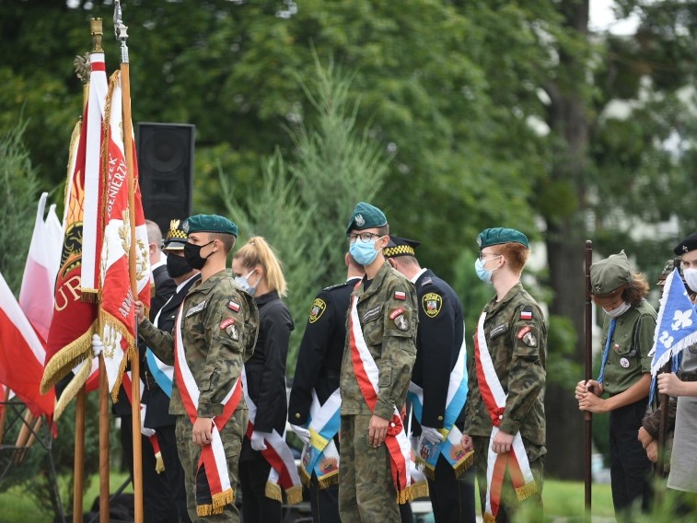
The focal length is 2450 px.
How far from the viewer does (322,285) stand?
92.4ft

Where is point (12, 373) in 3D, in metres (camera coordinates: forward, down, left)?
(19.28, 0.88, 2.65)

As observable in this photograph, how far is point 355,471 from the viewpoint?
14820 mm

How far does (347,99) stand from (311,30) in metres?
1.85

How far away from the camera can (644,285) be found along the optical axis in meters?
15.6

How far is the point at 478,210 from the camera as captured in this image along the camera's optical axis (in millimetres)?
44738

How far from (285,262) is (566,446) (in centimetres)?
2636

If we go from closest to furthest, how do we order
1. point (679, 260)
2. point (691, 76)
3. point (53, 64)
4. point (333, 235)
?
1. point (679, 260)
2. point (333, 235)
3. point (53, 64)
4. point (691, 76)

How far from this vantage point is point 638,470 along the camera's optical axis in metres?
15.1

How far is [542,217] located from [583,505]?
46808 millimetres

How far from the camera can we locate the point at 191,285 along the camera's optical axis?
16.4m

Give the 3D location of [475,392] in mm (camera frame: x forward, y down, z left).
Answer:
(15402, 826, -800)

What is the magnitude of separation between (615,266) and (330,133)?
13.5 metres

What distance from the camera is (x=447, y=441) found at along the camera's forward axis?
1622 centimetres

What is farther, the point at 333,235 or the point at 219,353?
the point at 333,235

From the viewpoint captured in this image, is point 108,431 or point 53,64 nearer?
point 108,431

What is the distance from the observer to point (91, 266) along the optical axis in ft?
52.6

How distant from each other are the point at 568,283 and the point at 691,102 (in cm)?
690

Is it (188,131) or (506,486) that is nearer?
(506,486)

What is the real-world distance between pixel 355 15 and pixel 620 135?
57.1 ft

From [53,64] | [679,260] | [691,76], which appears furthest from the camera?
[691,76]

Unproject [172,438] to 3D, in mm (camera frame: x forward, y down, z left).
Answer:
(16132, 1168, 1159)

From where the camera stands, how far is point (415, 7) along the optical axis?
143 feet
